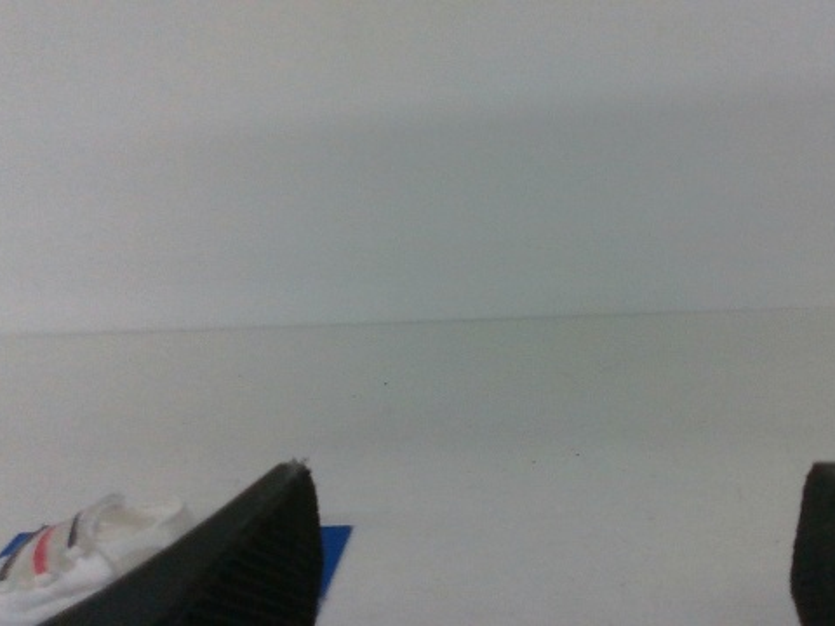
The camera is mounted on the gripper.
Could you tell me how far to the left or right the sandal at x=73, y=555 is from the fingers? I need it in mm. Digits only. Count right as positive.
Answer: -213
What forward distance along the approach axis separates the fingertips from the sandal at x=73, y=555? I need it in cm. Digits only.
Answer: 20.6
